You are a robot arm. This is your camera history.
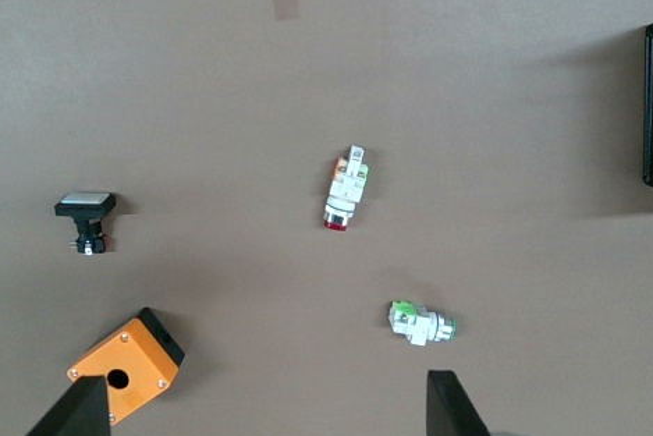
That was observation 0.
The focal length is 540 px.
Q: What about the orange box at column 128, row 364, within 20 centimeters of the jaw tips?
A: Nope
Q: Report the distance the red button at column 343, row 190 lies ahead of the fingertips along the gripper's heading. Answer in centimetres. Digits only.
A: 36.0
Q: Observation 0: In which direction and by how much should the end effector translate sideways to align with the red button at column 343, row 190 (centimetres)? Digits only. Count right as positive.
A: +4.6
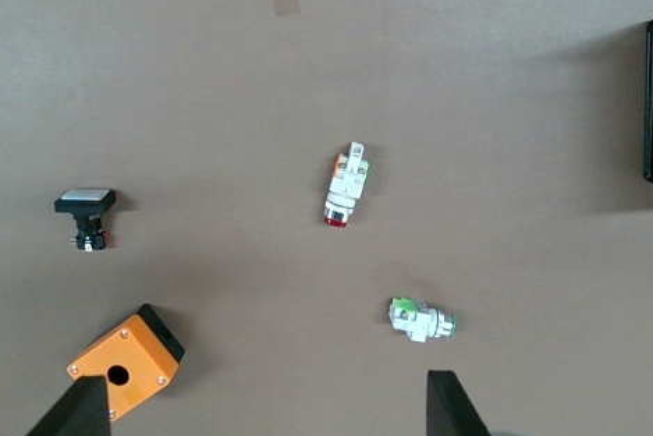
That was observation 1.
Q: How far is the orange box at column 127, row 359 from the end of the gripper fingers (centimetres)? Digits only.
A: 40.6
